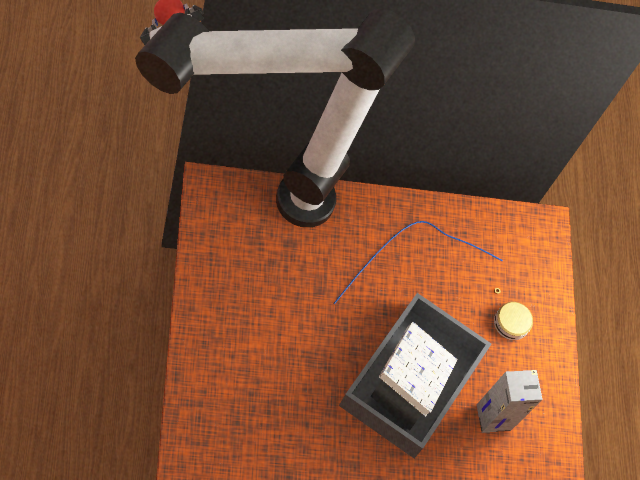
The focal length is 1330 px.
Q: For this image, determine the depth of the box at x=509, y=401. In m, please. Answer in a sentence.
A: The box at x=509, y=401 lies at roughly 2.77m from the camera.
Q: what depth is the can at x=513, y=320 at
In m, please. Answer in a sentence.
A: The image puts the can at x=513, y=320 at a depth of 3.04m.
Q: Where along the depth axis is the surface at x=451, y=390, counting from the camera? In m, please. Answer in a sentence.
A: The image puts the surface at x=451, y=390 at a depth of 2.97m.
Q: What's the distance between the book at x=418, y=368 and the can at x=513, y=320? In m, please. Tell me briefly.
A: Straight-line distance, the book at x=418, y=368 to the can at x=513, y=320: 0.30m.
